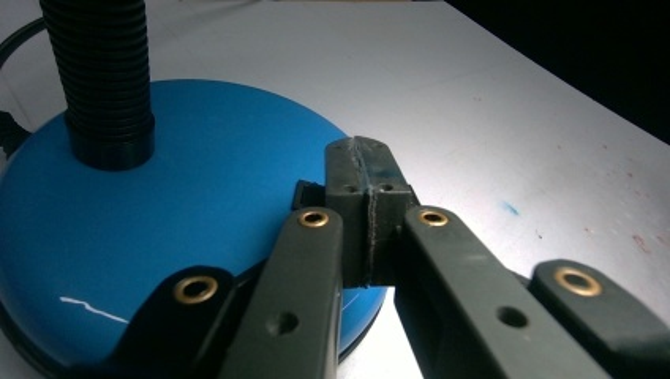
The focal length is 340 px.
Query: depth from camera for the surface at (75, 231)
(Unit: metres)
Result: Roughly 0.098 metres.
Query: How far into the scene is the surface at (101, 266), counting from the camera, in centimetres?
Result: 9.5 centimetres, roughly.
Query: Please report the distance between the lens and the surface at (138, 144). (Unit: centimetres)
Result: Somewhere near 11.4 centimetres.
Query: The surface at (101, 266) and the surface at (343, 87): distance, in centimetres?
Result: Estimated: 19.5 centimetres.
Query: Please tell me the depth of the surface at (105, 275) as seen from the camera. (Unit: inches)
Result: Estimated at 3.7 inches.
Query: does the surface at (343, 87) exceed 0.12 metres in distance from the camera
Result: Yes
